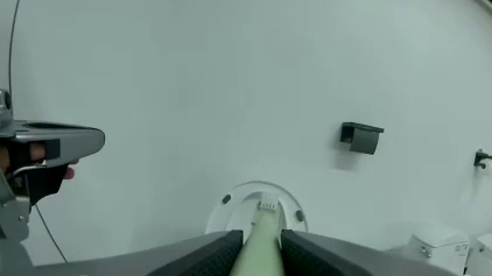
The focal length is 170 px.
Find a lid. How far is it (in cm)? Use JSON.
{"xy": [225, 205], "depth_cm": 58.7}
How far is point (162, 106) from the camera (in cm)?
89.3
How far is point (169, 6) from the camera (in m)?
0.812
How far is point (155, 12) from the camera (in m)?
0.725
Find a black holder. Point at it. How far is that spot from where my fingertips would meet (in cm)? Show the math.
Where the fingertips would meet: at (251, 226), depth ≈ 10.7 cm
Black holder: at (362, 135), depth ≈ 72.4 cm
Forward = object depth − fingertip depth = 72.4 − 10.7 = 61.7 cm
Right of the fingertips ≈ 45.1 cm
Down from the fingertips ≈ -9.0 cm
Total distance = √(forward² + right² + down²) = √(61.7² + 45.1² + (-9.0)²) = 77.0 cm
